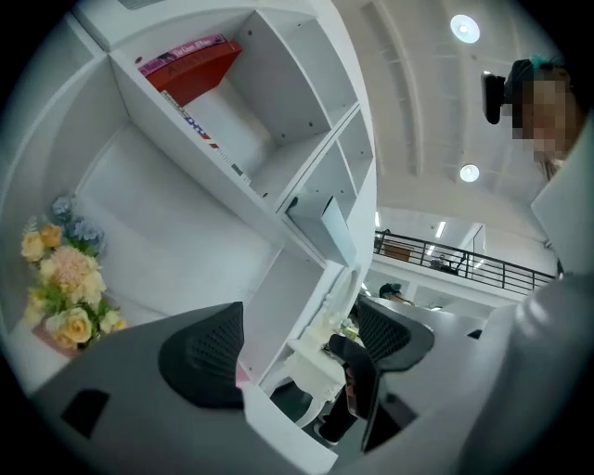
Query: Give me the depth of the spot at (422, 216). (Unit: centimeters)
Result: 431.9 centimeters.
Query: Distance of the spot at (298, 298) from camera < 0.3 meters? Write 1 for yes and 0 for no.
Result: 0
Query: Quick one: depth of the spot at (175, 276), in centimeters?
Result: 36.7 centimeters.
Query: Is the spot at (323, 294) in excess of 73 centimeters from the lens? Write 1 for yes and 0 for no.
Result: 1
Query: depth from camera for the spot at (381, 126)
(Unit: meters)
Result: 3.610 meters.
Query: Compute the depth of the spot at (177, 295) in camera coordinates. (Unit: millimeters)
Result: 375 millimeters.
